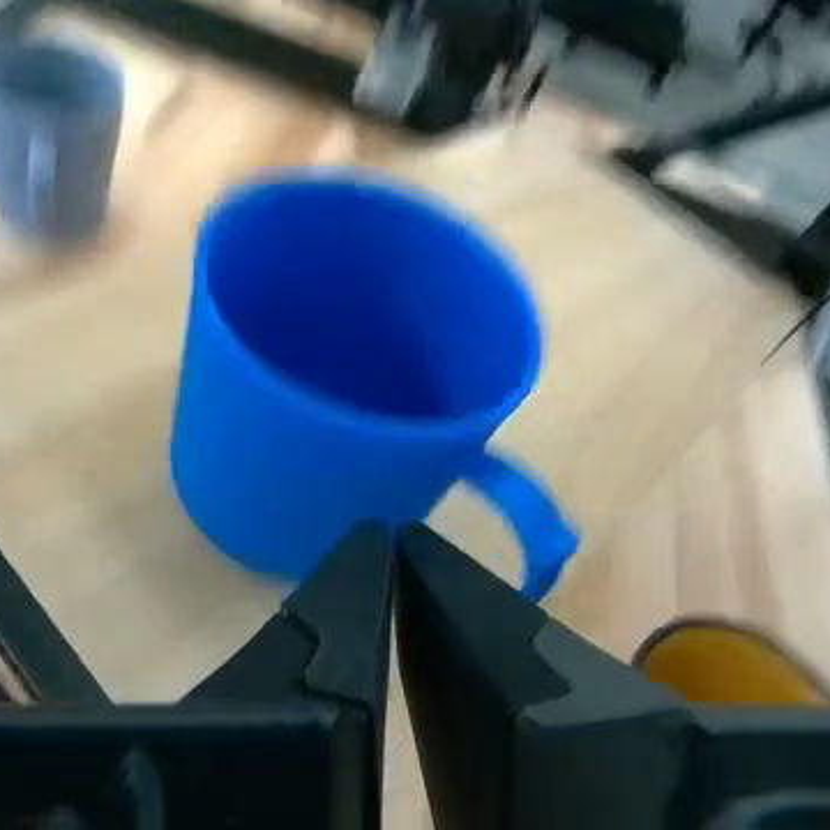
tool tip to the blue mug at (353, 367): 144 millimetres
